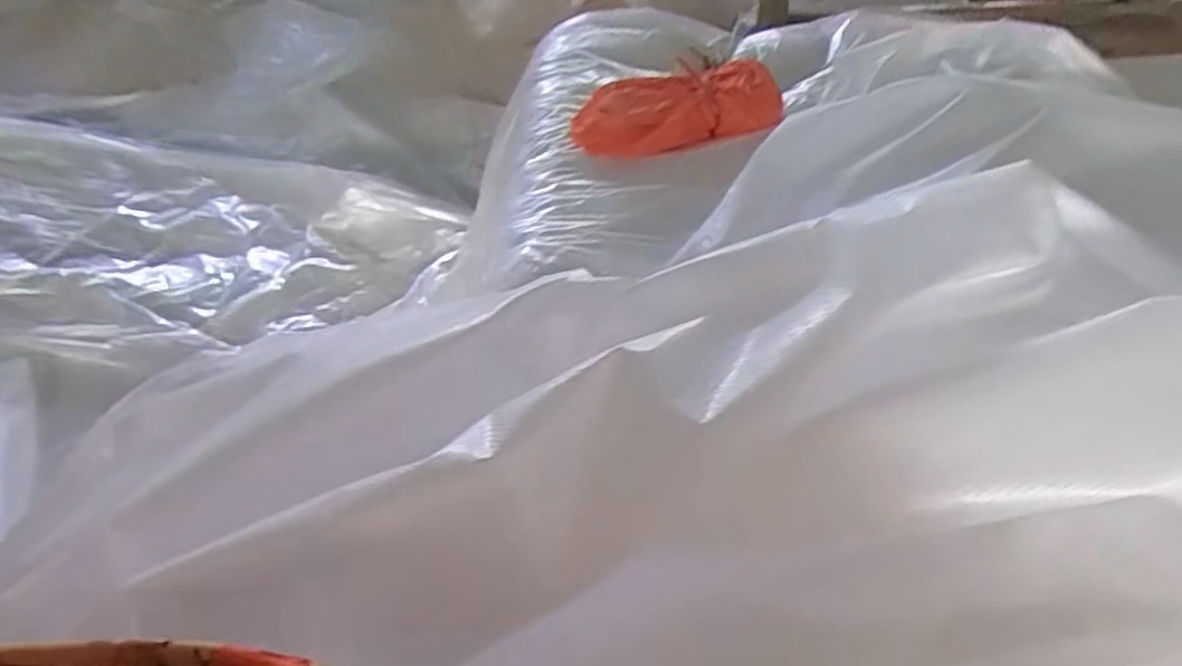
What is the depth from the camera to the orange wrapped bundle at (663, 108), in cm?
92.5
